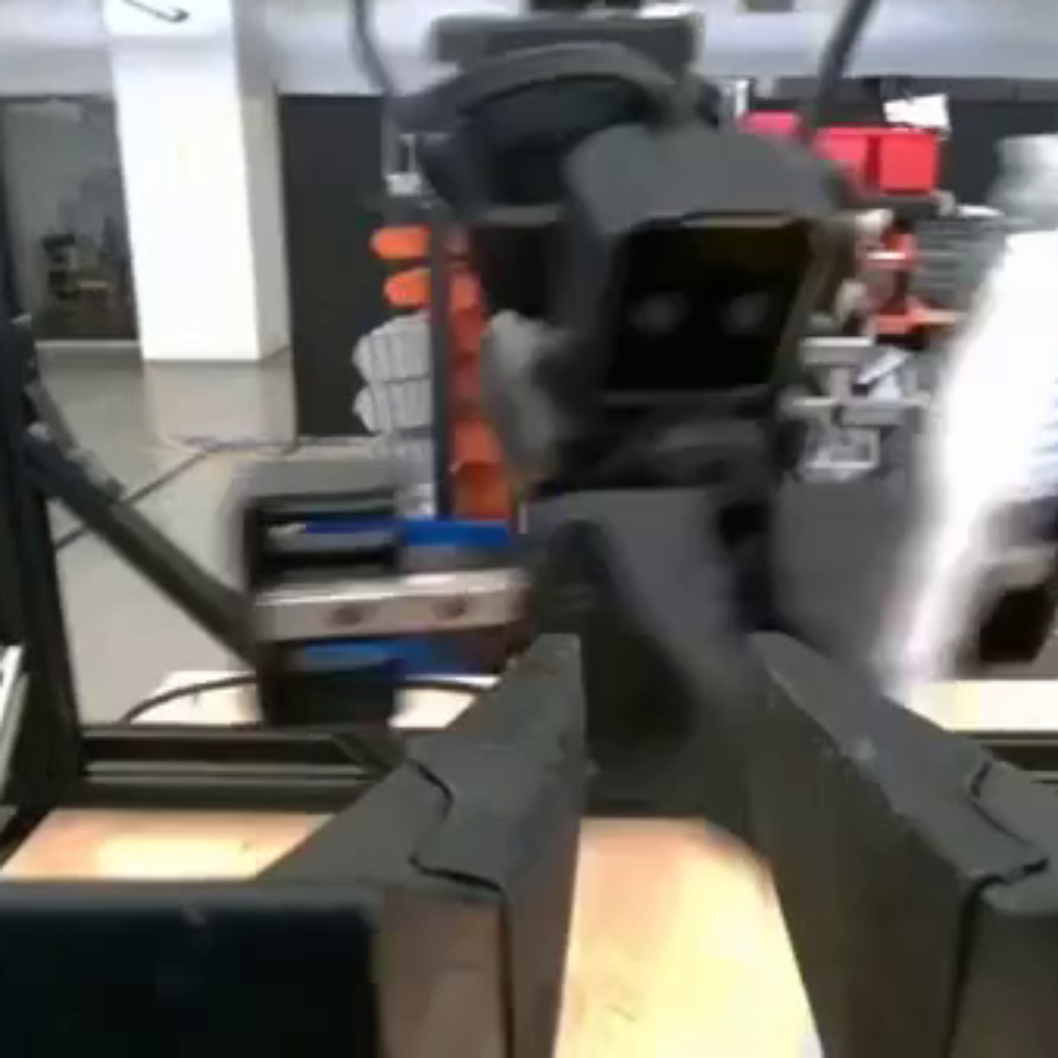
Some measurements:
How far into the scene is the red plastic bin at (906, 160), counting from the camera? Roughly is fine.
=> Around 205 cm.
